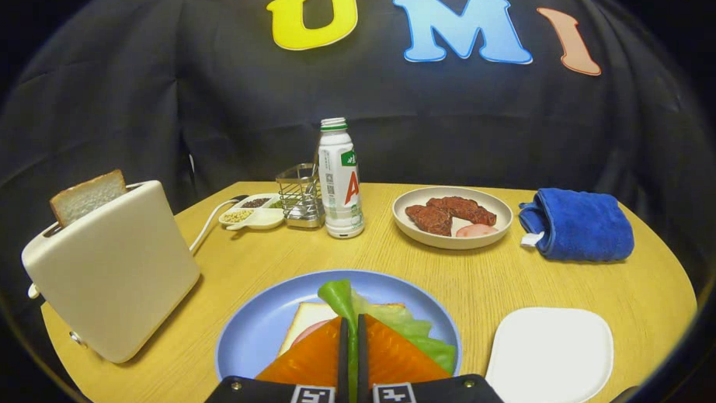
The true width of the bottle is 2 in.
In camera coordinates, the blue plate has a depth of 9 in.
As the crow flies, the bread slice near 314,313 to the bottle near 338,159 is 10 in.
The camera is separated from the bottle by 14 in.
